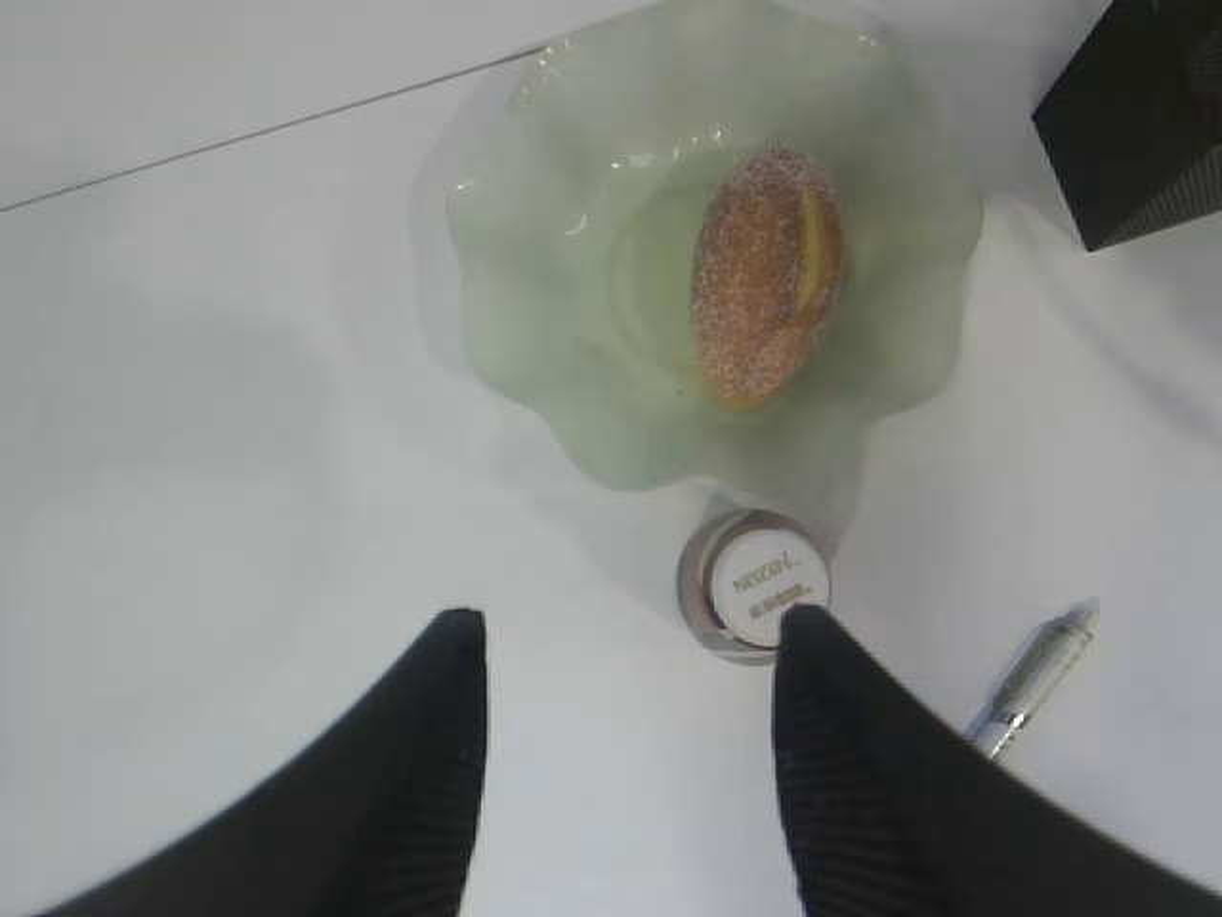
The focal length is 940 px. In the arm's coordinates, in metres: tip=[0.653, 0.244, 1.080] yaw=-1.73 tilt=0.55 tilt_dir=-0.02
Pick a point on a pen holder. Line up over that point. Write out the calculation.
Pen holder: pixel (1131, 115)
Going straight down, the gripper lands at: (674, 618)
Gap right in the picture ≈ 0.176 m
Gap up in the picture ≈ 0.193 m
Picture right, in the arm's axes = (cos(yaw), sin(yaw)) = (cos(-1.73), sin(-1.73)) = (-0.159, -0.987)
Picture up, in the arm's axes = (-sin(yaw), cos(yaw)) = (0.987, -0.159)
Move = gap right · picture right + gap up · picture up = 0.176 · (-0.159, -0.987) + 0.193 · (0.987, -0.159) = (0.163, -0.204) m
Goal = tip + move = (0.653, 0.244) + (0.163, -0.204) = (0.816, 0.040) m
Length of the move = √(0.163² + (-0.204)²) = 0.261 m
Lined up before the move (within 0.02 m)? 0.261 ≥ 0.02, so no
